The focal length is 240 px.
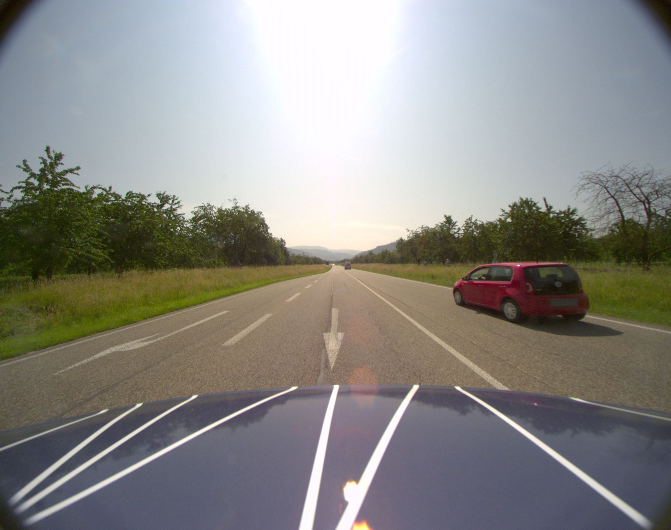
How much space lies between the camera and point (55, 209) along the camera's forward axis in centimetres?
1395

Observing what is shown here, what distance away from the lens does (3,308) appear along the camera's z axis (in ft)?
25.4

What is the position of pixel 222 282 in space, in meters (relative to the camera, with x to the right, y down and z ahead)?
(-9.08, 1.20, 18.78)

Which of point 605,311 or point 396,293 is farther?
point 396,293

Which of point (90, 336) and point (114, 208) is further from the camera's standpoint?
point (114, 208)

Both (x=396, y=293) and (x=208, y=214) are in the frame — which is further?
(x=208, y=214)

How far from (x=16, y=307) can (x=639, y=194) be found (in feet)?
134

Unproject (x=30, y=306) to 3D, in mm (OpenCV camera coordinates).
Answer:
(-10453, 1339, 8054)

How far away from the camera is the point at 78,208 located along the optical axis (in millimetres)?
14440

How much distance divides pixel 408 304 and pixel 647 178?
100 ft

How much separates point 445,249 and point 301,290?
27.9 m

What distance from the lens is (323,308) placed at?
9.29 meters

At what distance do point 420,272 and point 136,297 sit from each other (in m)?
23.4

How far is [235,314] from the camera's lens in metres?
8.64

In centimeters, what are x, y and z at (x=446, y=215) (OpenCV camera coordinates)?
(1848, -874, 3950)

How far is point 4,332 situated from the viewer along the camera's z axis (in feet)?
21.0

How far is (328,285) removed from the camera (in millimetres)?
18837

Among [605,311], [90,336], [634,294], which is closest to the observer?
[634,294]

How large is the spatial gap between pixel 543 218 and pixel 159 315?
3097 centimetres

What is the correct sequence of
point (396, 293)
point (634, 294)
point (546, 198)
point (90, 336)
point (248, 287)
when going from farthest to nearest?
point (546, 198)
point (248, 287)
point (396, 293)
point (90, 336)
point (634, 294)

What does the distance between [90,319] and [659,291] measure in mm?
13905

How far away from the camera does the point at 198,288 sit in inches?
601

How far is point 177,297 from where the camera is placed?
1221 centimetres
